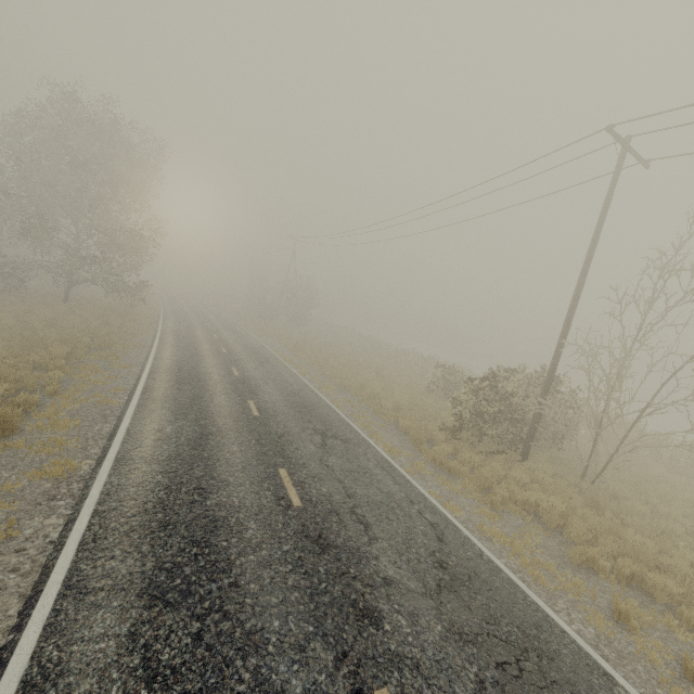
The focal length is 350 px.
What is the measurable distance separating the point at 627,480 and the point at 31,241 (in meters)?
33.9

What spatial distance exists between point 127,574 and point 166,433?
4.71 metres

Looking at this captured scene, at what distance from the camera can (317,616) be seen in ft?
15.5

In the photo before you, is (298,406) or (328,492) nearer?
(328,492)

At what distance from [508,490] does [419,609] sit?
599cm

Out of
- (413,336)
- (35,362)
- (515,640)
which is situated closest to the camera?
(515,640)

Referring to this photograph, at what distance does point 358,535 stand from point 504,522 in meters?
4.45

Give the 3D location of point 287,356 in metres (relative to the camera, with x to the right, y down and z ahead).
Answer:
(-4.31, 0.67, 25.30)

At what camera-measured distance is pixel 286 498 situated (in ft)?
23.8

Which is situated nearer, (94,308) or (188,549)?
(188,549)

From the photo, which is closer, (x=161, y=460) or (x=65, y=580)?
(x=65, y=580)

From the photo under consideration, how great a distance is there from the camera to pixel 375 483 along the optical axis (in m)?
8.85

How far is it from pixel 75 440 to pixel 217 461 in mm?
3394

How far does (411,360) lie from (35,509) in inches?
1111

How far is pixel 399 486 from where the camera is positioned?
902cm

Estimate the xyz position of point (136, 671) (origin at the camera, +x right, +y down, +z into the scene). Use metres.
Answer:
(-2.24, 3.45, 3.68)

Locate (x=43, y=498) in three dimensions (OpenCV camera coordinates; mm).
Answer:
(-5404, 2697, 6188)

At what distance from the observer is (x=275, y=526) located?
6336 millimetres

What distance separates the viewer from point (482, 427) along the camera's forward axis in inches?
513

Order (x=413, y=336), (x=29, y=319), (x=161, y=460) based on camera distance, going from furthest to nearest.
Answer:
(x=413, y=336) > (x=29, y=319) > (x=161, y=460)

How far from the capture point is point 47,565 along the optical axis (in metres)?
4.83

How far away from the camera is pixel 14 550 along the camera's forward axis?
16.5 feet

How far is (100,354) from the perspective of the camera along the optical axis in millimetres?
15188
